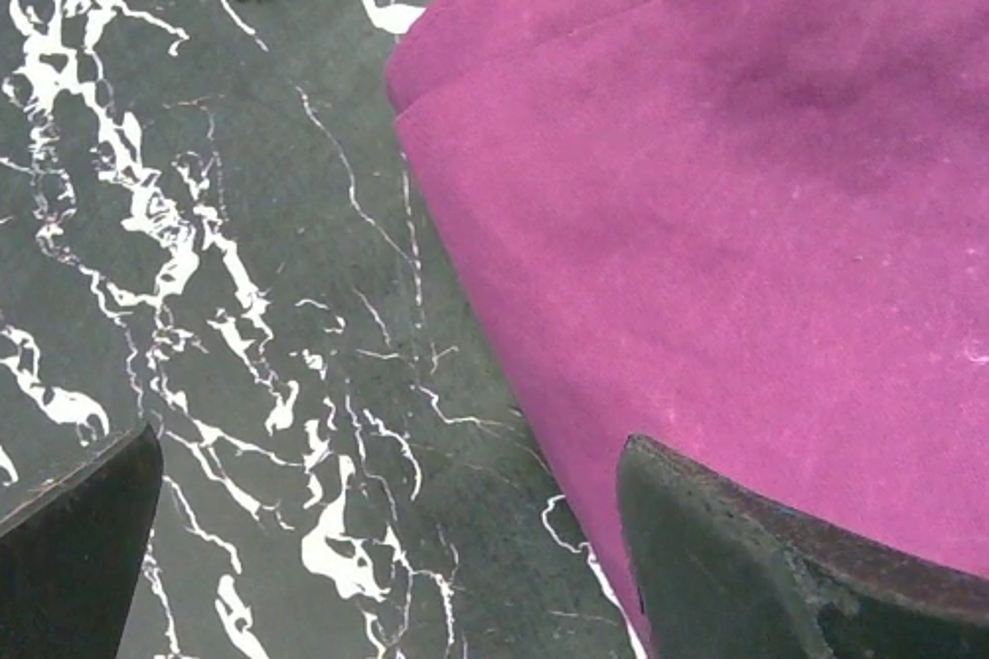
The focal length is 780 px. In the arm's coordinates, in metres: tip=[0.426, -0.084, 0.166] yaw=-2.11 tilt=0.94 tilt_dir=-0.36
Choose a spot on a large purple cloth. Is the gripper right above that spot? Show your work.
Large purple cloth: pixel (719, 113)
Where the gripper would land: (485, 420)
Gap right in the picture ≈ 0.076 m
Gap up in the picture ≈ 0.090 m
Picture right, in the arm's axes = (cos(yaw), sin(yaw)) = (cos(-2.11), sin(-2.11)) = (-0.513, -0.858)
Picture up, in the arm's axes = (-sin(yaw), cos(yaw)) = (0.858, -0.513)
Move = gap right · picture right + gap up · picture up = 0.076 · (-0.513, -0.858) + 0.090 · (0.858, -0.513) = (0.038, -0.111) m
Target = tip + move = (0.426, -0.084) + (0.038, -0.111) = (0.464, -0.195) m
Distance to move = √(0.038² + (-0.111)²) = 0.117 m
Lined up (within 0.02 m)? 0.117 ≥ 0.02, so no
